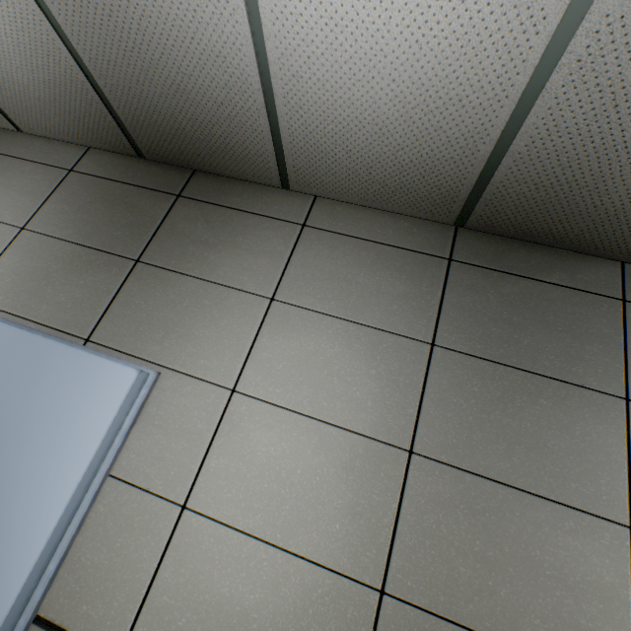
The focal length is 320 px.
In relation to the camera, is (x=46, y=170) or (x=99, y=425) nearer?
(x=99, y=425)

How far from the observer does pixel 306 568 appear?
1173 mm

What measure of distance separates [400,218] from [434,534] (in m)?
1.49

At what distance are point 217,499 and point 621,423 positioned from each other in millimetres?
1689

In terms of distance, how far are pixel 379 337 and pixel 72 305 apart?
1610 mm

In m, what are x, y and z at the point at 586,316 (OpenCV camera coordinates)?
(1.28, 0.01, 1.49)

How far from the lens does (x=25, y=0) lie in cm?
135

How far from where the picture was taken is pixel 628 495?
1205mm

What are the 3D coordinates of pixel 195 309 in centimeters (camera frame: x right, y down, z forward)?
(-62, -3, 162)

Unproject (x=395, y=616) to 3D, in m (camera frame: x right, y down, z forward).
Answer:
(0.28, 1.05, 1.10)

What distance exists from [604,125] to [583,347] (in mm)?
899

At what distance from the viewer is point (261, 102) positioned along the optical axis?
1.42 m

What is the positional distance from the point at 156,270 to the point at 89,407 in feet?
2.57

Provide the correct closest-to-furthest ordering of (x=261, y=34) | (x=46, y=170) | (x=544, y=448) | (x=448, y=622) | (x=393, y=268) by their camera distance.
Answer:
(x=448, y=622)
(x=261, y=34)
(x=544, y=448)
(x=393, y=268)
(x=46, y=170)

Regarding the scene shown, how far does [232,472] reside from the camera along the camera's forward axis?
4.31 ft

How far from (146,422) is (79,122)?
188 cm

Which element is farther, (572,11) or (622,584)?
(622,584)

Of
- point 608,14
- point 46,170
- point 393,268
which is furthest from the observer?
point 46,170

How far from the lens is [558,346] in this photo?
1.44m

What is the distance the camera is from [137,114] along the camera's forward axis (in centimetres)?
173

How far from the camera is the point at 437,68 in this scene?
1095 mm

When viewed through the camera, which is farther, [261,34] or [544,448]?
[544,448]

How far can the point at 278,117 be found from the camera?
1.47 metres
